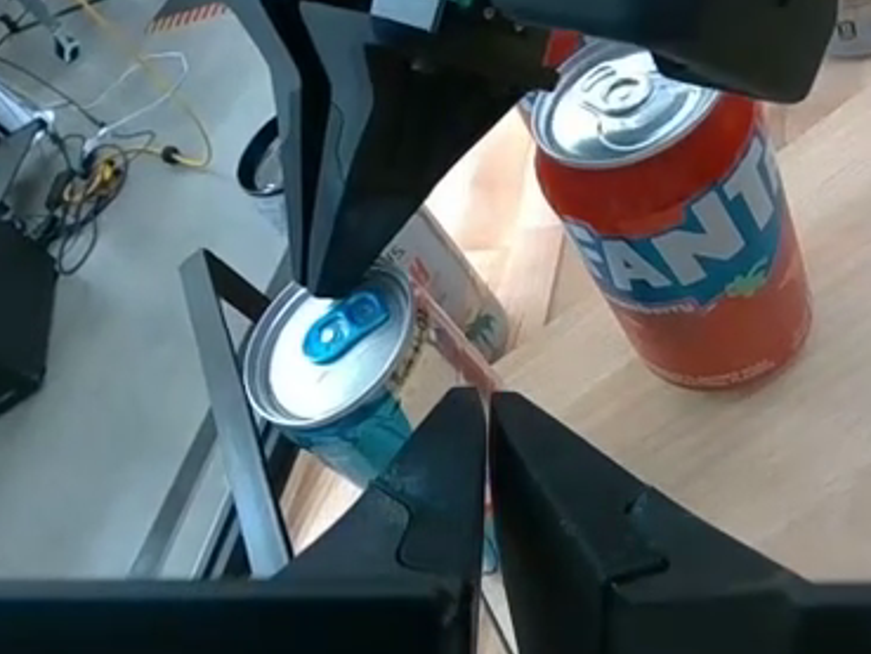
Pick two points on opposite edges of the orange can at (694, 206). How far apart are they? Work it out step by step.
Actual size ≈ 6.0 cm
Edge pixels: (573, 244), (781, 179)
Size in pixels = sqrt((781 - 573)^2 + (244 - 179)^2) = 218 px
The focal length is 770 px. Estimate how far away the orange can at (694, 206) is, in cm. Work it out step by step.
Depth = focal length * actual size / size in pixels = 770 * 6.0 / 218 = 21.2 cm
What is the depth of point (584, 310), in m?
0.330
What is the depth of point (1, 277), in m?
2.321
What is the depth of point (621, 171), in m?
0.198
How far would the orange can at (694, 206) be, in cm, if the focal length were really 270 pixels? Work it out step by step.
Depth = focal length * actual size / size in pixels = 270 * 6.0 / 218 = 7.4 cm
